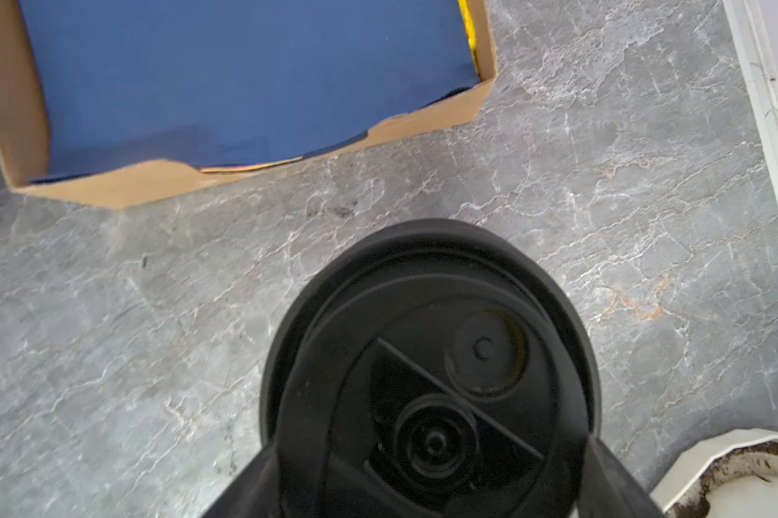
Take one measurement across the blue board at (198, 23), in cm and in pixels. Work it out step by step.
Real size ≈ 19.8 cm
Opposite edges: (30, 37), (457, 4)
Apparent size = √((457 − 30)² + (37 − 4)²) = 428 px
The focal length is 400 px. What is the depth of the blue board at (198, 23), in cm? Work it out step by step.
Depth = focal length × real size / apparent size = 400 × 19.8 / 428 = 18.5 cm
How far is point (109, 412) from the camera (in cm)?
21.1
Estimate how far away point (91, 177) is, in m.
0.159
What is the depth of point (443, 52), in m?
0.198
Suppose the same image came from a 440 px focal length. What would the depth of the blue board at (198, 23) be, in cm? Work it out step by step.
Depth = focal length × real size / apparent size = 440 × 19.8 / 428 = 20.4 cm
